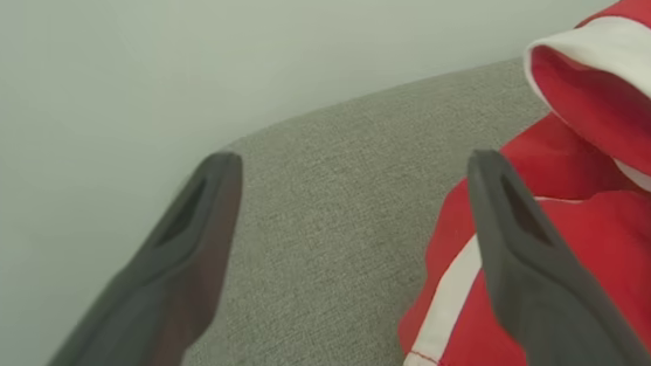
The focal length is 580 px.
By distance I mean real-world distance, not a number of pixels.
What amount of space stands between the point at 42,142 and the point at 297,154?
21.0 centimetres

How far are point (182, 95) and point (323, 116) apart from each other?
11.6 centimetres

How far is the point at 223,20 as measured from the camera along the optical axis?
0.410 meters

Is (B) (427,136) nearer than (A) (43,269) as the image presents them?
Yes

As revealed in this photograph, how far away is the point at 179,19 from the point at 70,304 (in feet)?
0.985

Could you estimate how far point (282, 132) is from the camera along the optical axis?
392 millimetres

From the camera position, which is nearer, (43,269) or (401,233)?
(401,233)

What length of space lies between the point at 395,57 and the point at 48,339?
16.55 inches

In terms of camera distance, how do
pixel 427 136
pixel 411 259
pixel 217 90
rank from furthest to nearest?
1. pixel 217 90
2. pixel 427 136
3. pixel 411 259

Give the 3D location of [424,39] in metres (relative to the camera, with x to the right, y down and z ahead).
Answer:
(0.080, -0.117, 0.453)

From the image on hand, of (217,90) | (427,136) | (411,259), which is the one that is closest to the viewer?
(411,259)

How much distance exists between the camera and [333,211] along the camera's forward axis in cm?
30.6

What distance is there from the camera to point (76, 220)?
0.495 meters

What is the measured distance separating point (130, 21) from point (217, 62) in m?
0.066

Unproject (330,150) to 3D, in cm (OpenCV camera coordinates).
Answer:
(0.3, -2.1, 35.1)

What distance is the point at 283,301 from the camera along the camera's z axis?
0.274 m

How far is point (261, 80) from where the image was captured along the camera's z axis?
448 mm

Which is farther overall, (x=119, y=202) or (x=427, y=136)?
(x=119, y=202)

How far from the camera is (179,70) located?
429 millimetres

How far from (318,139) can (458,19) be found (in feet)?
0.564

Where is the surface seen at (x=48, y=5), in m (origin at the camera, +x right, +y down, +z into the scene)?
(-0.178, -0.116, 0.380)

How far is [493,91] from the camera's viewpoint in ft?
1.213

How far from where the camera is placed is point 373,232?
286 millimetres
